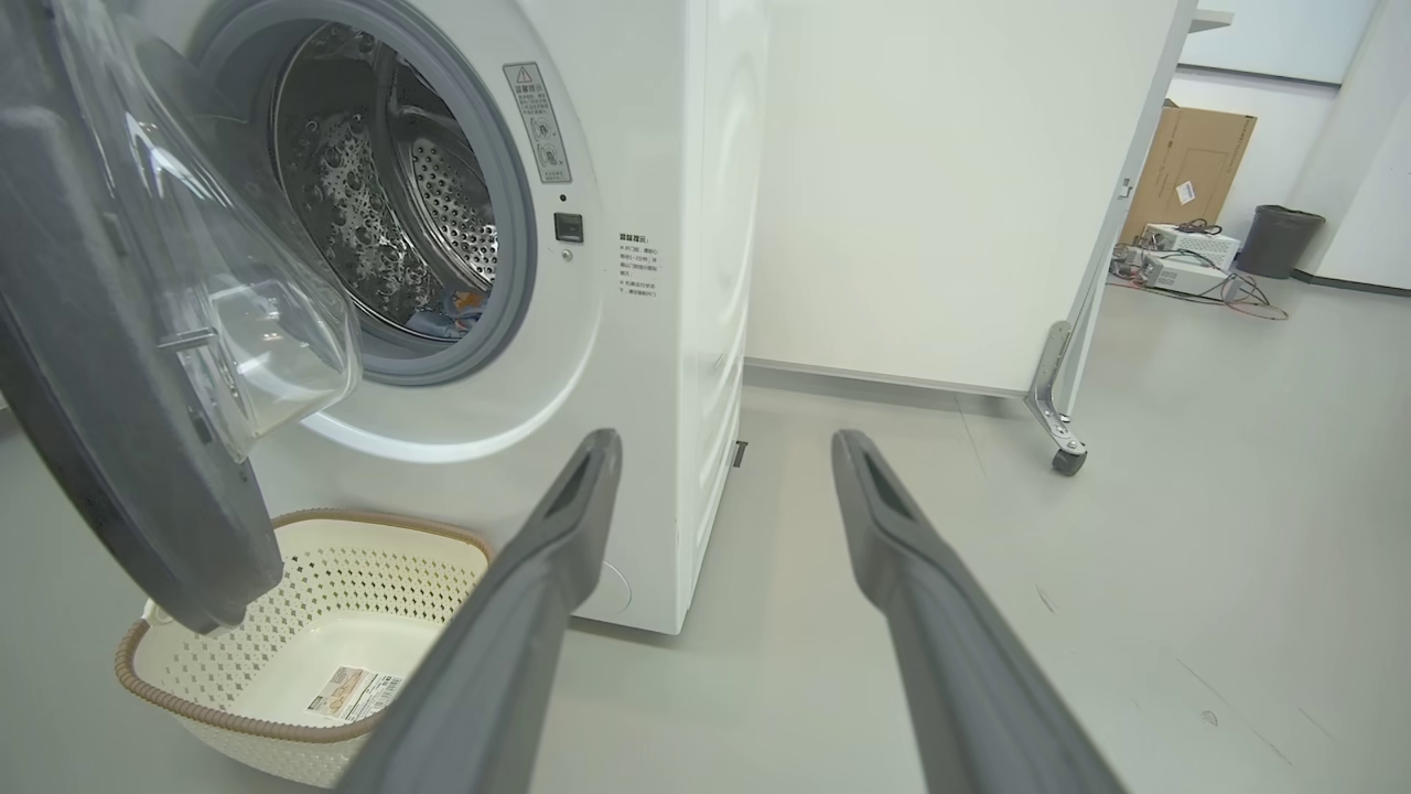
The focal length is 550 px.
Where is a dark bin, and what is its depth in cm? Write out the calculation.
Position in the image: (1285, 227)
Endpoints: (1266, 275), (1292, 210)
Size in the image = √((1292 - 1266)² + (275 - 210)²) = 70 px
Physical size ≈ 25.8 cm
Depth = focal length × physical size / size in the image = 550 × 25.8 / 70 = 202.7 cm
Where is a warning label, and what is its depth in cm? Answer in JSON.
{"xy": [521, 73], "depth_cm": 35.0}
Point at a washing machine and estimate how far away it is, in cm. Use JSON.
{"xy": [487, 158], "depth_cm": 37.5}
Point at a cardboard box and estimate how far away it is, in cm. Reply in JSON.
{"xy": [1203, 136], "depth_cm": 216.4}
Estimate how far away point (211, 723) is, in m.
0.379
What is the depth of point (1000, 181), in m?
0.858
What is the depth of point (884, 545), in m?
0.081
